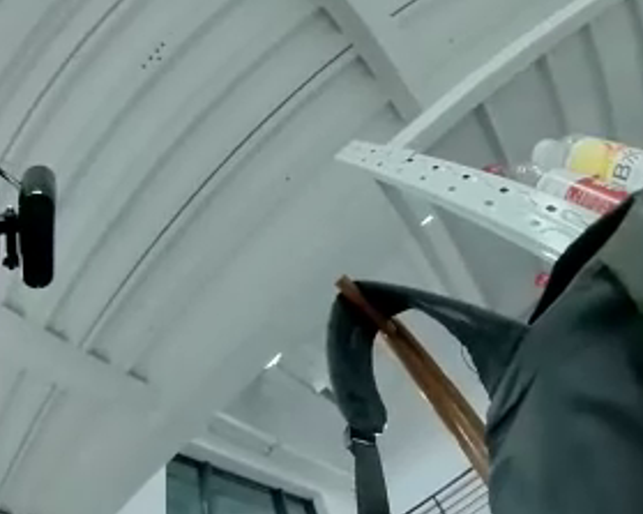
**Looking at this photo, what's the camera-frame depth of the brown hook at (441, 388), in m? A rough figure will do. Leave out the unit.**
0.3

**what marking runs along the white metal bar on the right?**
rows of small holes

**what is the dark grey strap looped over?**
a brown wooden peg

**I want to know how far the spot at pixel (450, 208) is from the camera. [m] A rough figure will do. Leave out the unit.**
0.4

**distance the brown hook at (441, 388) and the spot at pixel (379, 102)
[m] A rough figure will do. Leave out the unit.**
1.5

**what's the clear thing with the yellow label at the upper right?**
it's a plastic bottle with a white cap.

